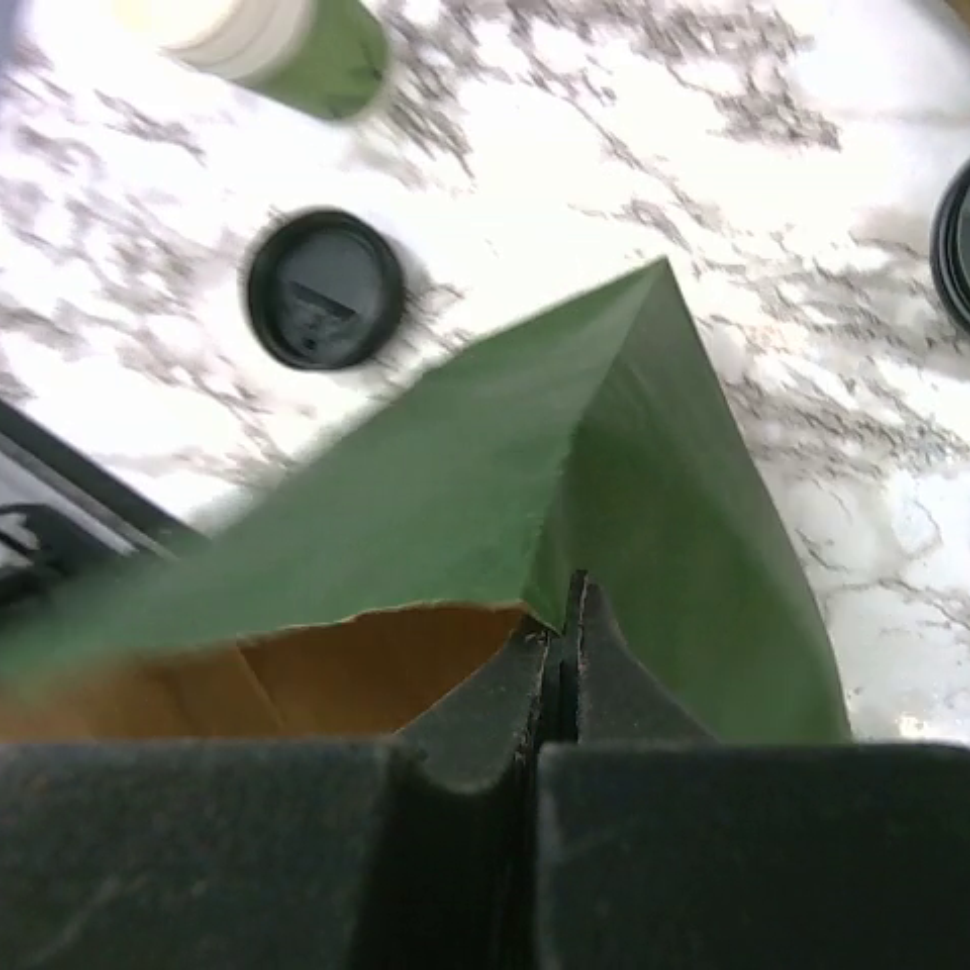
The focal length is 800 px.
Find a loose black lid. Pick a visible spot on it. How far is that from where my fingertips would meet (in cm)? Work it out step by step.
Where the fingertips would meet: at (573, 594), depth ≈ 14.9 cm
Loose black lid: at (322, 289), depth ≈ 45.9 cm
Ahead = object depth - fingertip depth = 45.9 - 14.9 = 31.0 cm
Right of the fingertips ≈ -15.8 cm
Down from the fingertips ≈ -13.5 cm
Distance = √(ahead² + right² + down²) = √(31.0² + (-15.8)² + (-13.5)²) = 37.3 cm
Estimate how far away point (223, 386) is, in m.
0.52
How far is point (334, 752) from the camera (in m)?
0.03
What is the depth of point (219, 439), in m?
0.52
